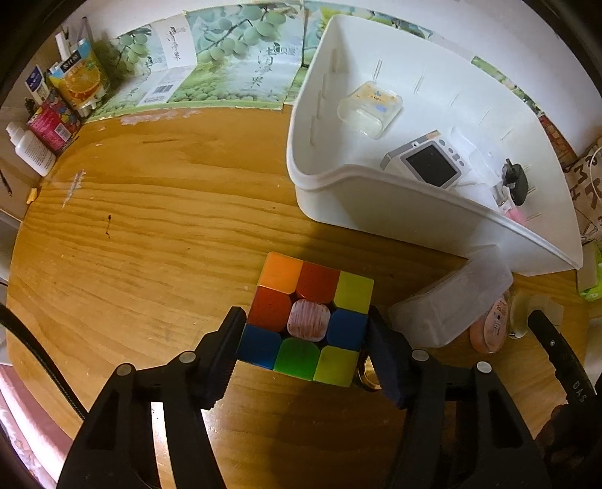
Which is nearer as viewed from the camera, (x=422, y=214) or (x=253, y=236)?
(x=422, y=214)

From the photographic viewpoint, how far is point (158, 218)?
0.17 m

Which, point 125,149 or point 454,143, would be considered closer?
point 125,149

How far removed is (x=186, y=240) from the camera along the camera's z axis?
6.53 inches

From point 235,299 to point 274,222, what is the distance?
64 mm

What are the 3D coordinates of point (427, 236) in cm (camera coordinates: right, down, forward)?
(9.1, -1.1, 14.9)

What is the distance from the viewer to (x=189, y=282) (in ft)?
0.52

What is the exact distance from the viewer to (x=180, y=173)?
18.2 centimetres

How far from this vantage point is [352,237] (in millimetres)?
174

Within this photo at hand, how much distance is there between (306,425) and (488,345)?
0.17 meters

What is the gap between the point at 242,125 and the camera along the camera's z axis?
0.20 m

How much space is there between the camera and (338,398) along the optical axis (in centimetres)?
14.2

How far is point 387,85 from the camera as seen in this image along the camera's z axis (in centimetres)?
22.8

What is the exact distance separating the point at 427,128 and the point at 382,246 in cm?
16.7

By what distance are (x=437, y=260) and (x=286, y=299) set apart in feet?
0.47

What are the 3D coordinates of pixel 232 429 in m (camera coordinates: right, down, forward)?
(-0.051, 0.133, 0.130)

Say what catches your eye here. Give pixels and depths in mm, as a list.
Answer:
- dark screen (431, 164): 169 mm
- wooden table (158, 211): 171 mm

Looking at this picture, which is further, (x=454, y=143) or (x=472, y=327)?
(x=454, y=143)
